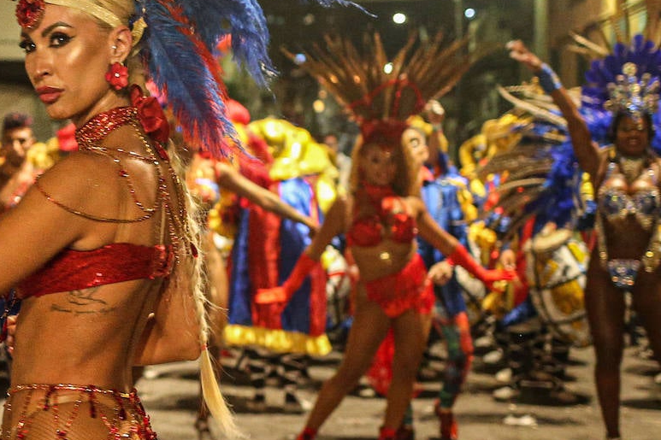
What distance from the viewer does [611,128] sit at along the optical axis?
25.6 feet

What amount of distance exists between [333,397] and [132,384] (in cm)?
465

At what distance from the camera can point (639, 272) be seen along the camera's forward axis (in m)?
7.52

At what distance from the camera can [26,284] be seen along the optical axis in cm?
252

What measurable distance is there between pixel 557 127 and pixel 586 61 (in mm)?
17424

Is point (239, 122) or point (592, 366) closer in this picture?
point (239, 122)

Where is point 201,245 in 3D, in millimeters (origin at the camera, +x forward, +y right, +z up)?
(2993, -325, -65)

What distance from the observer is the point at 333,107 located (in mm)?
34480

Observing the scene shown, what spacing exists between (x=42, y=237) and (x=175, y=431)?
6.51 metres

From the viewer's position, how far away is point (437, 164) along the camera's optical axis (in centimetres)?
1067

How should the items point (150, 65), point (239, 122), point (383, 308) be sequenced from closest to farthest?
point (150, 65) < point (383, 308) < point (239, 122)

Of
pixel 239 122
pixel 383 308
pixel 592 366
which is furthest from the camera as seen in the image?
pixel 592 366

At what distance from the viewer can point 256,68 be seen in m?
3.11

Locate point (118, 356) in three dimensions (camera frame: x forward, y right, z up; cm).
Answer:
(258, -46, -30)

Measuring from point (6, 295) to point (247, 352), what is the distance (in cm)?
750

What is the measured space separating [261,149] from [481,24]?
729 inches

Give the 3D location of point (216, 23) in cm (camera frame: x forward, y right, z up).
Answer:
(297, -28, 49)

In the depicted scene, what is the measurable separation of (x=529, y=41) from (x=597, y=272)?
1549cm

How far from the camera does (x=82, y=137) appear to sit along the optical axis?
2.62 metres

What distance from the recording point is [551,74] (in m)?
7.50

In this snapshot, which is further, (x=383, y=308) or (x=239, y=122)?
(x=239, y=122)

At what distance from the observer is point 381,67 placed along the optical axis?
7563mm
